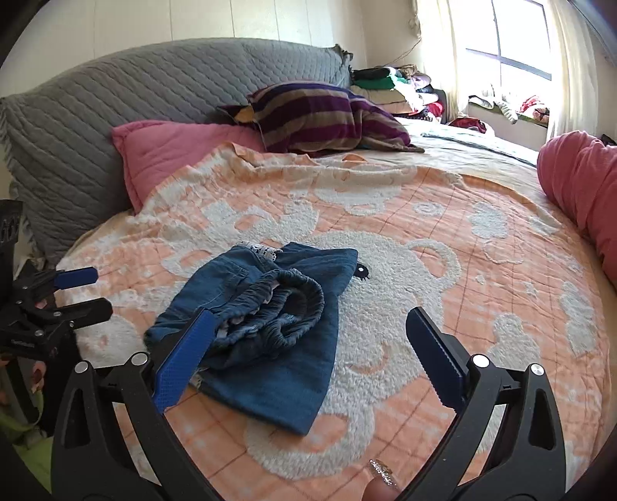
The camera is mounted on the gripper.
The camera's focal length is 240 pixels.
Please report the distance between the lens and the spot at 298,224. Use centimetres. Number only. 42.5
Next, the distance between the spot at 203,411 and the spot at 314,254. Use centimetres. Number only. 23.2
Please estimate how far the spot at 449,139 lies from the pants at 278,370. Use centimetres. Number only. 117.8
